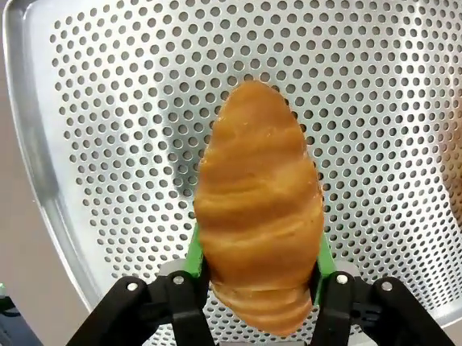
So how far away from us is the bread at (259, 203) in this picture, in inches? 4
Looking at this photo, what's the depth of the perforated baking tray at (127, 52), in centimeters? 13
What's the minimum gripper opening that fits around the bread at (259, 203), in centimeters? 5
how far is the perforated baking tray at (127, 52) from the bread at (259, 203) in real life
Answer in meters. 0.10
